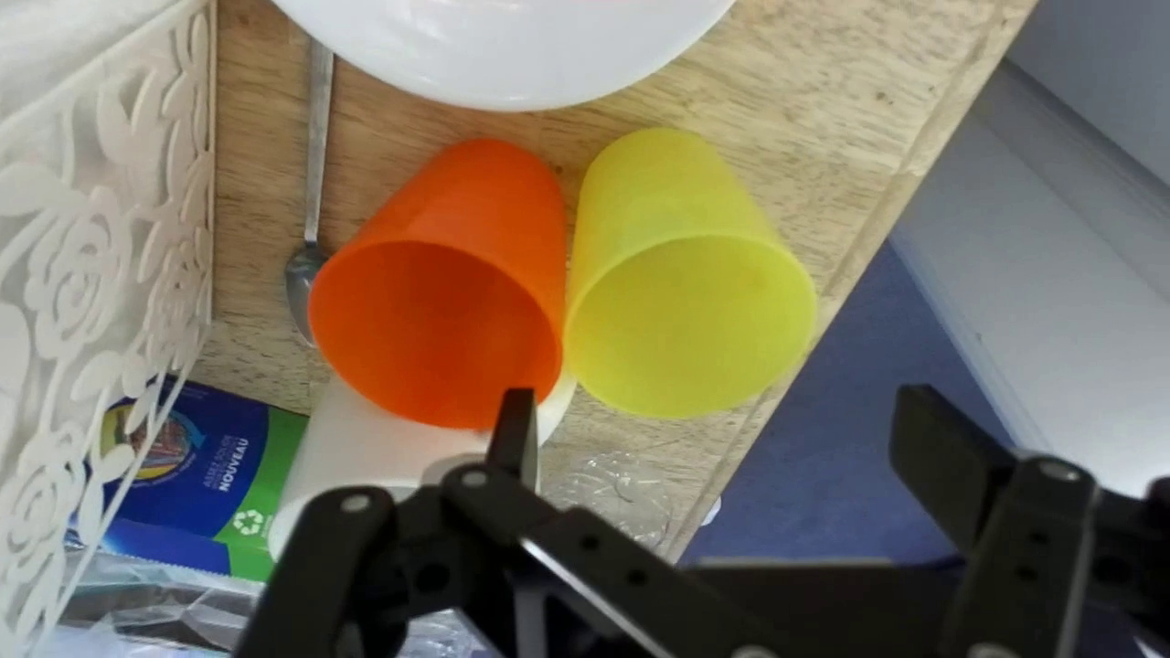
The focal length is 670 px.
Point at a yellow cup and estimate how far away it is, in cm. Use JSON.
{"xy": [692, 295], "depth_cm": 20.4}
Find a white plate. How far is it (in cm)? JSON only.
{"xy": [514, 56], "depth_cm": 21.0}
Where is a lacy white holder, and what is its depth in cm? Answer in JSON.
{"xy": [107, 153], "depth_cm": 17.1}
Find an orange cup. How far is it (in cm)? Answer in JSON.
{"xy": [436, 300], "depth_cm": 23.6}
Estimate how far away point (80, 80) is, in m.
0.153
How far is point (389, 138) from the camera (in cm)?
24.5
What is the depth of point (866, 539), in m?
2.166
